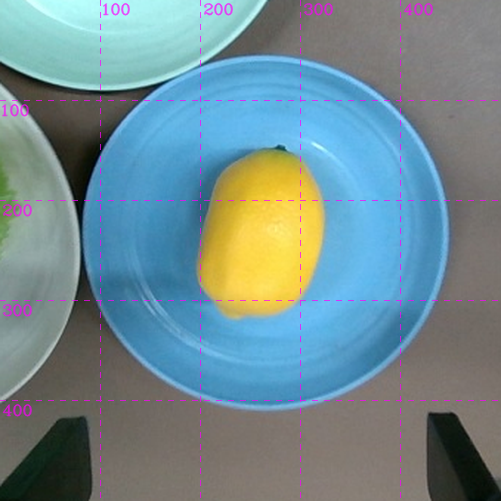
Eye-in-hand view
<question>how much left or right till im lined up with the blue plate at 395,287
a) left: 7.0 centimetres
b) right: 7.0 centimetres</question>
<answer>b)</answer>
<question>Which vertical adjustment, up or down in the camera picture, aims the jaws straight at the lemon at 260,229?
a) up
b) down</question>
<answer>a)</answer>
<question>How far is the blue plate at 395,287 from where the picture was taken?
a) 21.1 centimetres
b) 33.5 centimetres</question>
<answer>b)</answer>
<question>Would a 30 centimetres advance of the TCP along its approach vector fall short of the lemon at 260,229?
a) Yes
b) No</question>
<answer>b)</answer>
